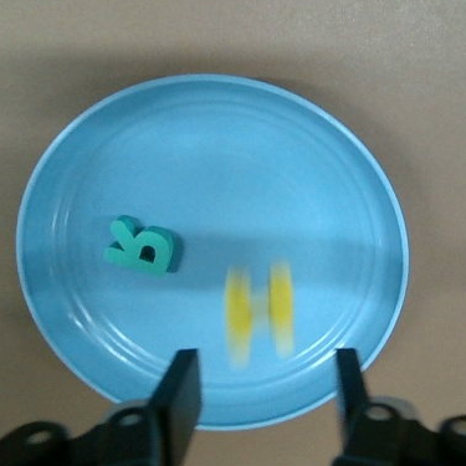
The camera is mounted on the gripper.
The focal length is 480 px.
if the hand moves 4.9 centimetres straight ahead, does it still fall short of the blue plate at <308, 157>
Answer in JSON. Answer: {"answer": true}
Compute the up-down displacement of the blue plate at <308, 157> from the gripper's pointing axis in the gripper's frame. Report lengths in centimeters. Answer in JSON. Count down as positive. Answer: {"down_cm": -7.0}
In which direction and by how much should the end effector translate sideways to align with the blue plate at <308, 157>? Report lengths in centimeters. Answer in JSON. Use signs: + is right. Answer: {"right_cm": 1.7}
